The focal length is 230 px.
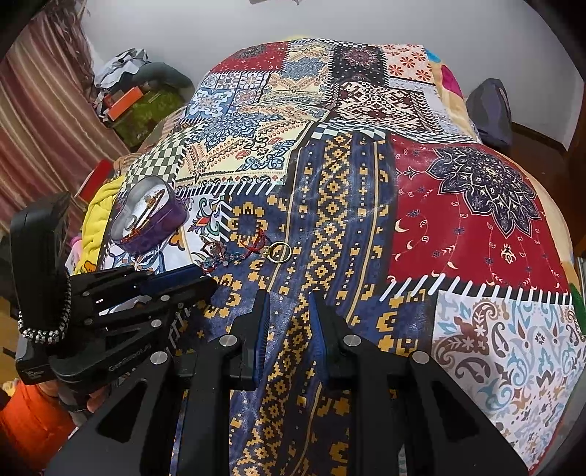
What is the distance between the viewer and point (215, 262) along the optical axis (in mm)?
199

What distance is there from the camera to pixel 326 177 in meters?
0.18

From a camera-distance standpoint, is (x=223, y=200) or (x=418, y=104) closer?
(x=223, y=200)

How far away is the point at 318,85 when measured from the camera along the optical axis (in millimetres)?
446

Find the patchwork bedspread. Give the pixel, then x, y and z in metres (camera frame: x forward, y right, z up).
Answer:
(458,220), at (0.111, 0.108, 0.014)

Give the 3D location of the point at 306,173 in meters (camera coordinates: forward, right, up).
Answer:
(0.194, 0.018, 0.061)

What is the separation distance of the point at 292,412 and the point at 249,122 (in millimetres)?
305

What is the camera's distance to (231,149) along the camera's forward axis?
240 mm

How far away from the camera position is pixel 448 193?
12.8 centimetres

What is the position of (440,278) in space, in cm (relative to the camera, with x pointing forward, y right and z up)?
(9.7, 8.1, -1.9)

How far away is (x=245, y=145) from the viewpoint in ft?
0.78

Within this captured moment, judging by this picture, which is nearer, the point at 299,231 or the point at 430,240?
the point at 430,240

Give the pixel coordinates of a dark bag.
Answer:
(491, 110)

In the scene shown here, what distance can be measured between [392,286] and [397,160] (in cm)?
11.6

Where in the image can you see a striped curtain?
[44,110]

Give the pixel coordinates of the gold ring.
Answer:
[280,253]

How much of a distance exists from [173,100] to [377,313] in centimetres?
190.5

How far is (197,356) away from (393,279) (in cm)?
10.9

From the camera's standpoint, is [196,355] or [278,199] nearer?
[196,355]

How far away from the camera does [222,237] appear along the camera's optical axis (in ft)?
0.70

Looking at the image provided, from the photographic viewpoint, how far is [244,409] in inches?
4.87
